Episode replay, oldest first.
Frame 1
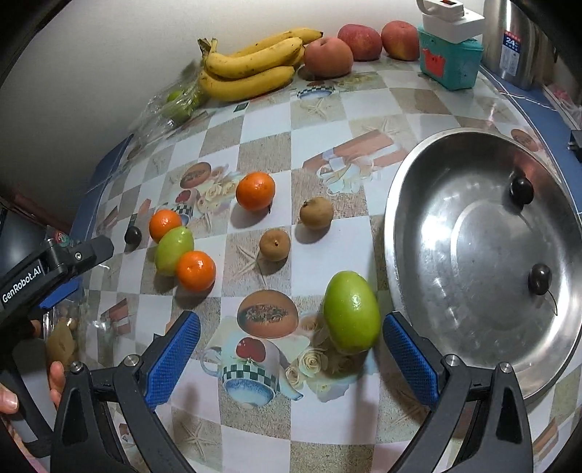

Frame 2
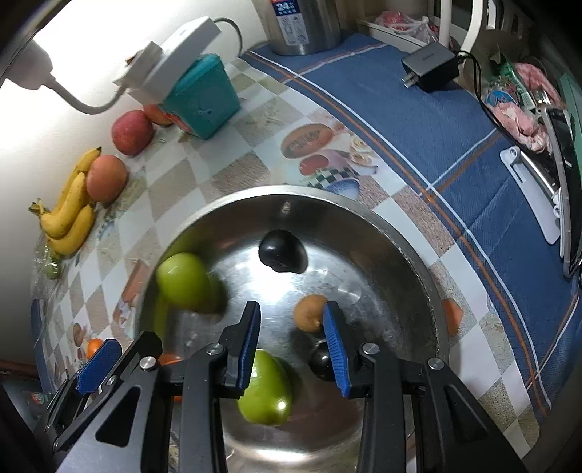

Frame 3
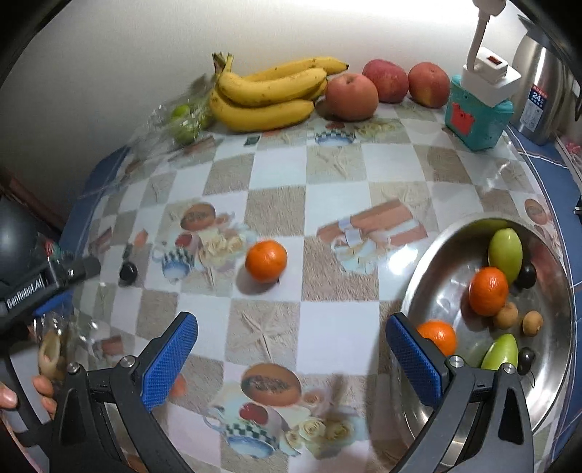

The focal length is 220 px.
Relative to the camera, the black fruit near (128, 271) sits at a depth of 23.0 cm.
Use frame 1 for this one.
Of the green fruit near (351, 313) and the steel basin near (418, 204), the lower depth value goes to the green fruit.
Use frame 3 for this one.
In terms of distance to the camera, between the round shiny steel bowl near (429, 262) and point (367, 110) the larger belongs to point (367, 110).
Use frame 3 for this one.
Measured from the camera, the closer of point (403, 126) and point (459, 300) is point (459, 300).
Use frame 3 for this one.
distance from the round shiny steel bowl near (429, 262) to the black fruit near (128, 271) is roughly 32.1 cm
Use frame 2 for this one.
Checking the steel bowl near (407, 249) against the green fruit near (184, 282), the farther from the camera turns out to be the green fruit.
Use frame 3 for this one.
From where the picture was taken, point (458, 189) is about 18.7 cm away.
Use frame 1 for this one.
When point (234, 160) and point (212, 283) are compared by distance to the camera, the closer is point (212, 283).
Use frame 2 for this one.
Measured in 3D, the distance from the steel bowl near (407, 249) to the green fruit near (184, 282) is 14.4 cm.
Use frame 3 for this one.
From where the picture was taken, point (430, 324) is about 13.2 cm away.
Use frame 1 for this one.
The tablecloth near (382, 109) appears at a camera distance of 20.4 cm.
